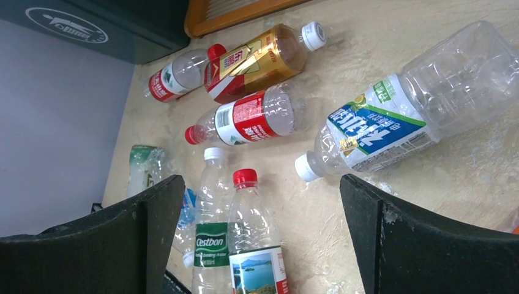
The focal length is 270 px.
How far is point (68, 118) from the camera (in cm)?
70.8
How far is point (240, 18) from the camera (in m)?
0.438
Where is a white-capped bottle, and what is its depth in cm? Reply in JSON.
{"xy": [455, 87], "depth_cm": 18.6}
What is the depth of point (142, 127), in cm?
67.7
